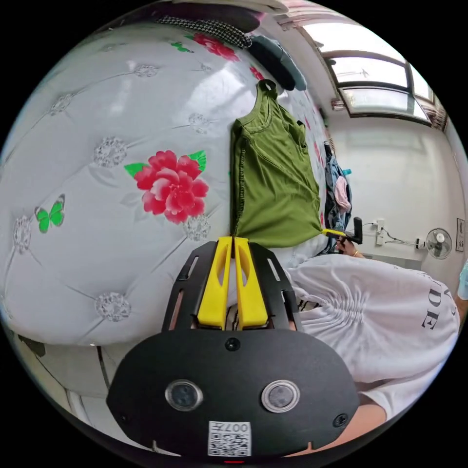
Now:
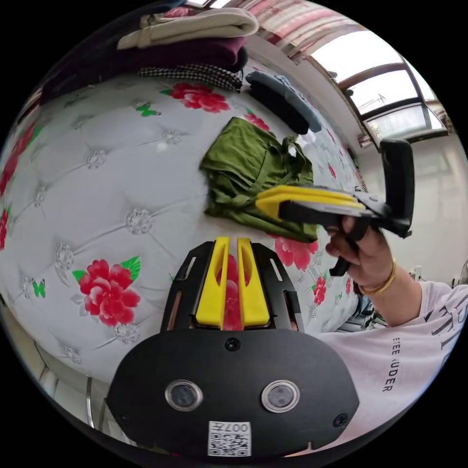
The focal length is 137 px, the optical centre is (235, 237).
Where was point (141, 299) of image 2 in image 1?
[207, 187]
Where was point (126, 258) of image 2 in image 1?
[192, 149]
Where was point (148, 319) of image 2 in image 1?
[214, 207]
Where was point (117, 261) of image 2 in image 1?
[182, 151]
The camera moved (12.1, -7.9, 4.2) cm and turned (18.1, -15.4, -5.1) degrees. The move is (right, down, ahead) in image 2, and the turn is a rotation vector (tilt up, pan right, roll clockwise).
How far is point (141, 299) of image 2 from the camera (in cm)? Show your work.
In image 1: (207, 187)
Lens distortion: too large to triangulate
Depth by eye ≈ 12.6 cm
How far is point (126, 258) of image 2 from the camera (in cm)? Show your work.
In image 1: (192, 149)
Lens distortion: too large to triangulate
Depth by eye ≈ 12.6 cm
